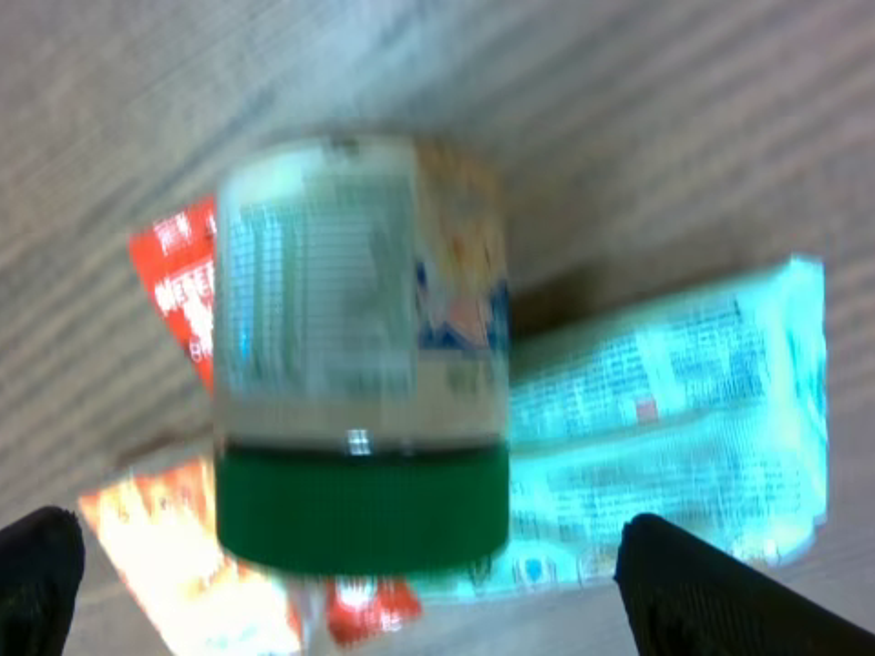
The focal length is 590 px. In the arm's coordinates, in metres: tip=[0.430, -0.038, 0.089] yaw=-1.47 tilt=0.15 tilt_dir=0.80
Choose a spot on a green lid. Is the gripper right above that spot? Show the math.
Green lid: pixel (378, 516)
Going straight down, the gripper lands at: (360, 496)
Error right in the picture ≈ 0.004 m
Error up in the picture ≈ -0.004 m
Picture right, in the arm's axes = (cos(yaw), sin(yaw)) = (cos(-1.47), sin(-1.47)) = (0.101, -0.995)
Picture up, in the arm's axes = (-sin(yaw), cos(yaw)) = (0.995, 0.101)
Move = error right · picture right + error up · picture up = 0.004 · (0.101, -0.995) + (-0.004) · (0.995, 0.101) = (-0.004, -0.004) m
Goal = tip + move = (0.430, -0.038) + (-0.004, -0.004) = (0.426, -0.042) m
Distance to move = √((-0.004)² + (-0.004)²) = 0.006 m
Lined up (within 0.02 m)? 0.006 < 0.02, so yes
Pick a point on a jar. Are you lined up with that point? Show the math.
Jar: pixel (361, 317)
Going straight down, the gripper lands at: (360, 496)
Error right in the picture ≈ -0.001 m
Error up in the picture ≈ 0.030 m
Picture right, in the arm's axes = (cos(yaw), sin(yaw)) = (cos(-1.47), sin(-1.47)) = (0.101, -0.995)
Picture up, in the arm's axes = (-sin(yaw), cos(yaw)) = (0.995, 0.101)
Move = error right · picture right + error up · picture up = -0.001 · (0.101, -0.995) + 0.030 · (0.995, 0.101) = (0.030, 0.004) m
Goal = tip + move = (0.430, -0.038) + (0.030, 0.004) = (0.460, -0.034) m
Distance to move = √(0.030² + 0.004²) = 0.030 m
Lined up (within 0.02 m)? 0.030 ≥ 0.02, so no
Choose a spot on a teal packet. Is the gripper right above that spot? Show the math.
Teal packet: pixel (669, 392)
Going straight down, the gripper lands at: (360, 496)
Error right in the picture ≈ 0.076 m
Error up in the picture ≈ -0.002 m
Picture right, in the arm's axes = (cos(yaw), sin(yaw)) = (cos(-1.47), sin(-1.47)) = (0.101, -0.995)
Picture up, in the arm's axes = (-sin(yaw), cos(yaw)) = (0.995, 0.101)
Move = error right · picture right + error up · picture up = 0.076 · (0.101, -0.995) + (-0.002) · (0.995, 0.101) = (0.006, -0.076) m
Goal = tip + move = (0.430, -0.038) + (0.006, -0.076) = (0.436, -0.114) m
Distance to move = √(0.006² + (-0.076)²) = 0.076 m
Lined up (within 0.02 m)? 0.076 ≥ 0.02, so no
